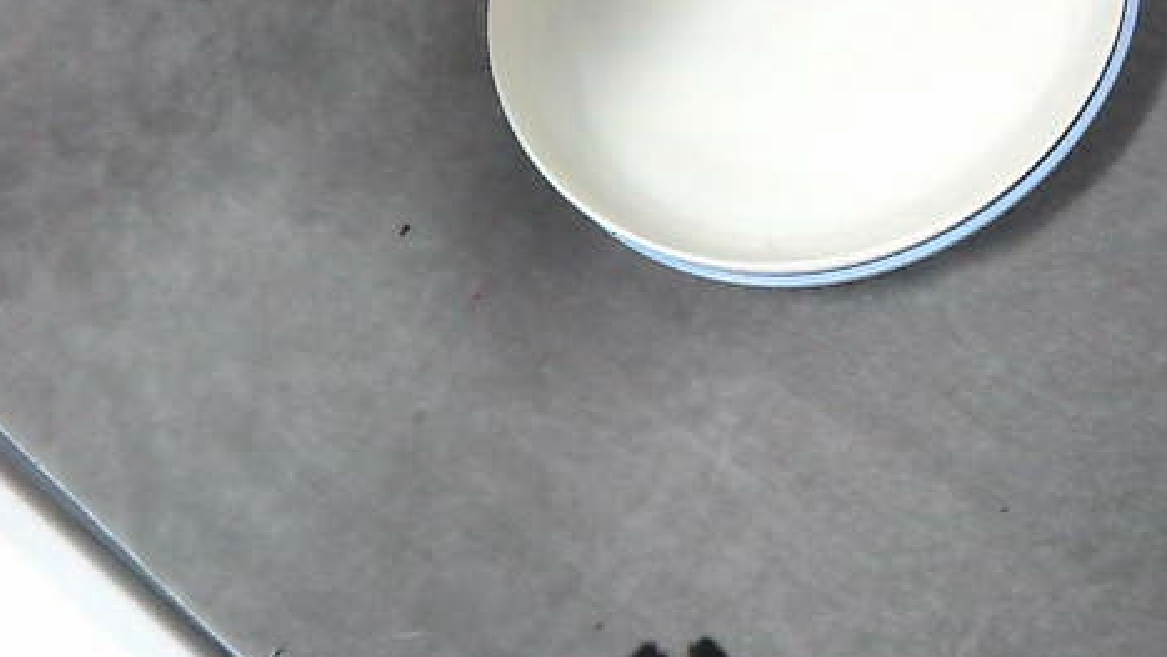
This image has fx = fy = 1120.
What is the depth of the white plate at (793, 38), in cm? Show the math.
Physical size ~ 20.1 cm
Edges: (491, 48), (1123, 48)
Apparent size = 1123 - 491 = 632 px
Distance from the camera = focal length * physical size / apparent size = 1120 * 20.1 / 632 = 35.6 cm
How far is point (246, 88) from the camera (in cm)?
45.9
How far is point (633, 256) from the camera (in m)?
0.388
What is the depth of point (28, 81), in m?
0.496
